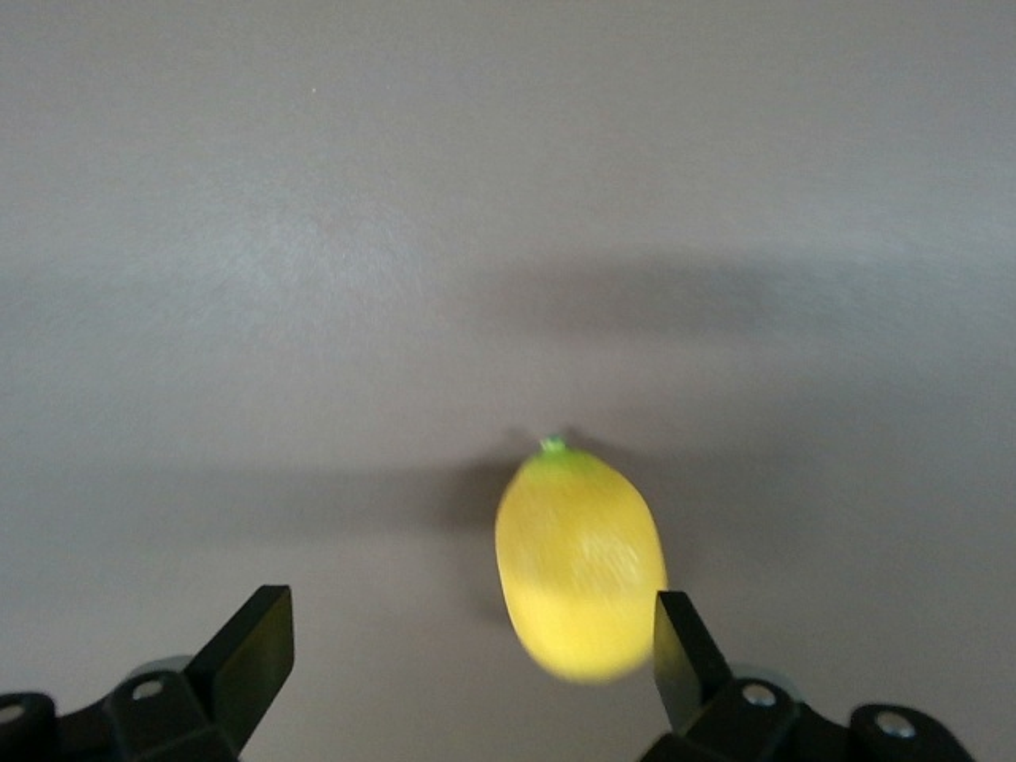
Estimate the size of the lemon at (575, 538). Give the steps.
Actual size ≈ 9.2 cm
Edge pixels: (555, 439), (604, 682)
Size in pixels = √((604 - 555)² + (682 - 439)²) = 248 px
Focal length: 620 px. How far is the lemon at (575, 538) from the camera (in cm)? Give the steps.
Depth = focal length · actual size / size in pixels = 620 · 9.2 / 248 = 23.0 cm
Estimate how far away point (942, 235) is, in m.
0.25
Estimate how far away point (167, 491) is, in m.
0.26
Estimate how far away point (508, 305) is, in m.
0.25
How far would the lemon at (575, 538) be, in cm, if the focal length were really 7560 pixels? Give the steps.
Depth = focal length · actual size / size in pixels = 7560 · 9.2 / 248 = 280.5 cm
